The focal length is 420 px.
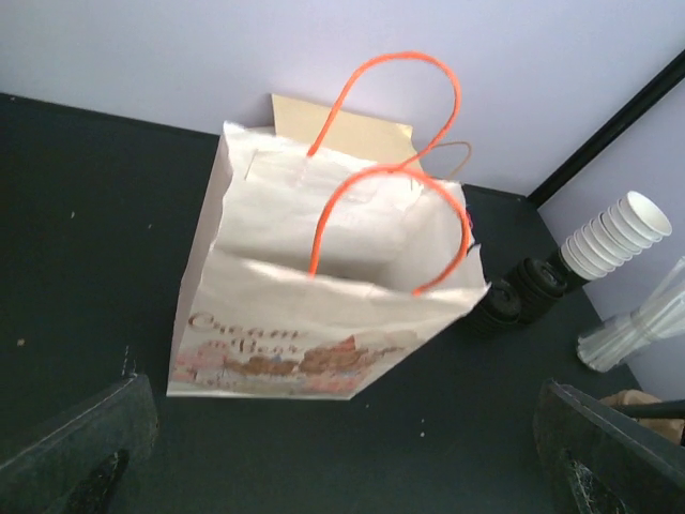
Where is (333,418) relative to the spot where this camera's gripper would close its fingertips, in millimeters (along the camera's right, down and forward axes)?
(-12, 150, 391)

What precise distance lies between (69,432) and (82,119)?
0.66 m

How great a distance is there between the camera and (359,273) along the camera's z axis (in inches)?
18.80

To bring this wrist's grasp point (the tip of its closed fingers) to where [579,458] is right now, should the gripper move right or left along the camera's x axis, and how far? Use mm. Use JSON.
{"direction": "right", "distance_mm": 44}

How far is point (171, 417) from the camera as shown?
417 millimetres

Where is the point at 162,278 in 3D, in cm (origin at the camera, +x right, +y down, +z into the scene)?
(-21.6, 2.3, 49.9)

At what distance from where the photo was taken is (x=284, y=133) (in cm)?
61.4

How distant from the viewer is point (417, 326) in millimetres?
335

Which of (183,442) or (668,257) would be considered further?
(668,257)

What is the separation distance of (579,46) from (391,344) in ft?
2.20

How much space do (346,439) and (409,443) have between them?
8.4cm

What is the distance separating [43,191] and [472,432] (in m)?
0.62

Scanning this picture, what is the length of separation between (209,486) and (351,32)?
603 mm

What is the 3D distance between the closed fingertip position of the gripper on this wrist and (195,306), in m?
0.21

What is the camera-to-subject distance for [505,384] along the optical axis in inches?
24.65

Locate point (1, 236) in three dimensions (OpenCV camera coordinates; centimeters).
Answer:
(-37.1, -2.6, 45.1)

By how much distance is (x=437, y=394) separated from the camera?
566 millimetres

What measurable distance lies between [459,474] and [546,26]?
0.68 m

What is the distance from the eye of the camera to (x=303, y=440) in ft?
1.50

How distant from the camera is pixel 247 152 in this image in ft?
1.02

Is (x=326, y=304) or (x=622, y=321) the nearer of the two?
(x=326, y=304)

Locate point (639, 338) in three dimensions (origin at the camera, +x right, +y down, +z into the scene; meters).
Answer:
(0.467, 0.125, 0.657)

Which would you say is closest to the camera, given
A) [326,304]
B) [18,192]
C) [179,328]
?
[326,304]

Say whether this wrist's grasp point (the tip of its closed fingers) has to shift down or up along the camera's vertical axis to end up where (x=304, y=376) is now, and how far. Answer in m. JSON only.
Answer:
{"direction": "down", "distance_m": 0.076}

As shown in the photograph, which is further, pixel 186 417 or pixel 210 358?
pixel 186 417

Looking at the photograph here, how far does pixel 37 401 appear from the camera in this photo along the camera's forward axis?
0.38 m

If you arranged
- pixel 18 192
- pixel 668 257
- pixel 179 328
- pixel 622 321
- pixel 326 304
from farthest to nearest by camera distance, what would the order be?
pixel 668 257 > pixel 622 321 > pixel 18 192 > pixel 179 328 > pixel 326 304
